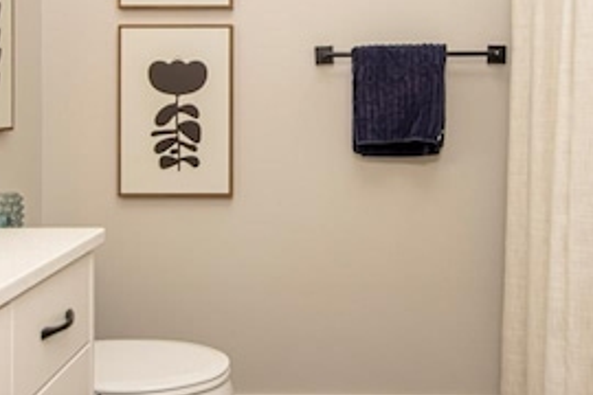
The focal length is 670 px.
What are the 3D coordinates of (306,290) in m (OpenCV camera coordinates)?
(0.04, 0.30, 2.30)

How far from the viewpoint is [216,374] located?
1.78 meters

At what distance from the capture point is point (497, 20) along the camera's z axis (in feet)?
6.96

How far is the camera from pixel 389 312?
2297 mm

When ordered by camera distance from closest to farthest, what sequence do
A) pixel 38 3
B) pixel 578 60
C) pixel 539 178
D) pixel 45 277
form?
pixel 45 277
pixel 578 60
pixel 539 178
pixel 38 3

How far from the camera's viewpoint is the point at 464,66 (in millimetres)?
2146

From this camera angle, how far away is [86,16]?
2.18 m

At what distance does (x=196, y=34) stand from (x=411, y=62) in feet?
2.33

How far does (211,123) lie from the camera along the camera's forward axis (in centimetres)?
220

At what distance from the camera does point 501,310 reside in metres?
2.27

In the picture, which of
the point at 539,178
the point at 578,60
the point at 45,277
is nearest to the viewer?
the point at 45,277

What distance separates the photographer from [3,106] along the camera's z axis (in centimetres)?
194

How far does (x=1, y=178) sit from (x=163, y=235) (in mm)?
544

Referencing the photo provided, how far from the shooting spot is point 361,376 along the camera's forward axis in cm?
234

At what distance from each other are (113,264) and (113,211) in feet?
0.57

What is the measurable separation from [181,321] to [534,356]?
3.68 ft

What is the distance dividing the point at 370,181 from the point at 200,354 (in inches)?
30.1

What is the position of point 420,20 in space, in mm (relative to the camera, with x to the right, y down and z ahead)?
(410, -584, 2131)

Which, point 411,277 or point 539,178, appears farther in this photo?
point 411,277

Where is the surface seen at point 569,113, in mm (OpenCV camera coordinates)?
(654, -204, 1566)

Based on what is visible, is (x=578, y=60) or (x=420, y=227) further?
(x=420, y=227)

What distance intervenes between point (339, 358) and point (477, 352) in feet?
1.50
